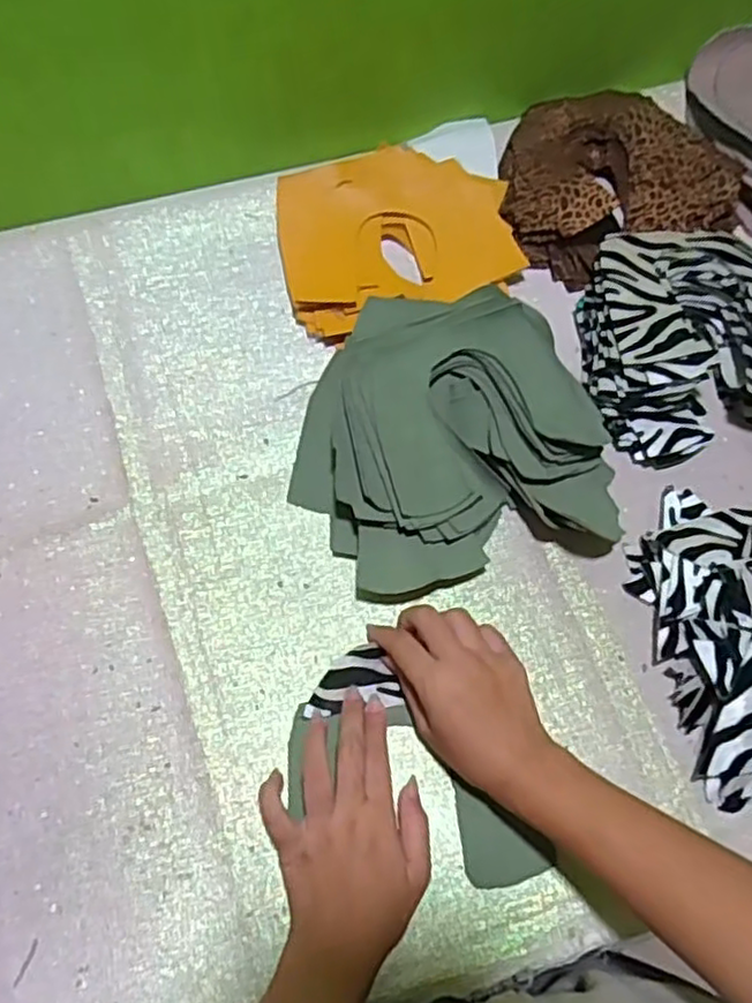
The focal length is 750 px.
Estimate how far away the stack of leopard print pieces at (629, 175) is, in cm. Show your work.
Edges: (498, 178), (741, 178)
Real size: about 20.6 cm
Size in the image = 741 - 498 = 243 px
Depth = focal length * real size / size in the image = 750 * 20.6 / 243 = 63.6 cm
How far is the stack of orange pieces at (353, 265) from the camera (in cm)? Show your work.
Edges: (281, 260), (506, 193)
Real size: about 18.9 cm
Size in the image = sqrt((506 - 281)^2 + (260 - 193)^2) = 235 px
Depth = focal length * real size / size in the image = 750 * 18.9 / 235 = 60.3 cm
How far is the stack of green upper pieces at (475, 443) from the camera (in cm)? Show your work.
Edges: (292, 468), (611, 470)
Real size: about 22.5 cm
Size in the image = sqrt((611 - 292)^2 + (470 - 468)^2) = 319 px
Depth = focal length * real size / size in the image = 750 * 22.5 / 319 = 52.9 cm
